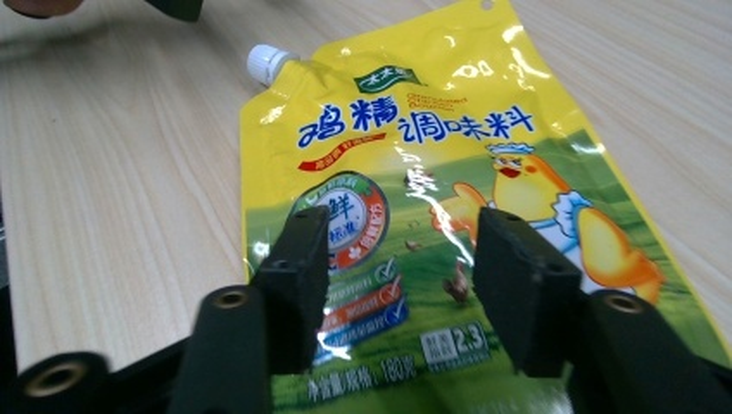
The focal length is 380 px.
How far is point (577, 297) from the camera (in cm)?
6.8
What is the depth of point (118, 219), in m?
0.17
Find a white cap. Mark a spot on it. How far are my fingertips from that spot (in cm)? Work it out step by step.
Where the fingertips would meet: at (395, 228), depth ≈ 11.2 cm
White cap: at (268, 57), depth ≈ 19.3 cm
Forward = object depth - fingertip depth = 19.3 - 11.2 = 8.1 cm
Right of the fingertips ≈ -5.9 cm
Down from the fingertips ≈ -8.4 cm
Total distance = sqrt(forward^2 + right^2 + down^2) = sqrt(8.1^2 + (-5.9)^2 + (-8.4)^2) = 13.1 cm
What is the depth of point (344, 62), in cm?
20.5
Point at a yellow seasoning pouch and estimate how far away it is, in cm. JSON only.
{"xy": [418, 128], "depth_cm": 15.6}
